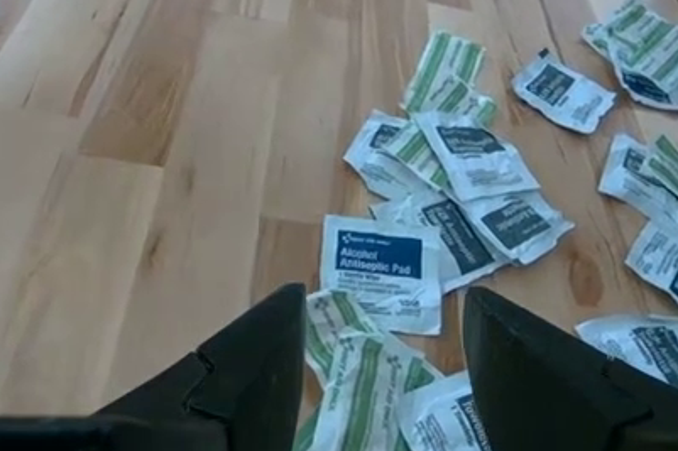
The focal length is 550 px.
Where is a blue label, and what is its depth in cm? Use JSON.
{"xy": [379, 254], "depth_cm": 23.7}
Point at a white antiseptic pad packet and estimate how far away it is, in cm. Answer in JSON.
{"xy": [672, 259], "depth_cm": 27.3}
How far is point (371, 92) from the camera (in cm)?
30.1
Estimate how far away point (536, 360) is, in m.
0.076
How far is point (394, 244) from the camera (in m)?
0.241
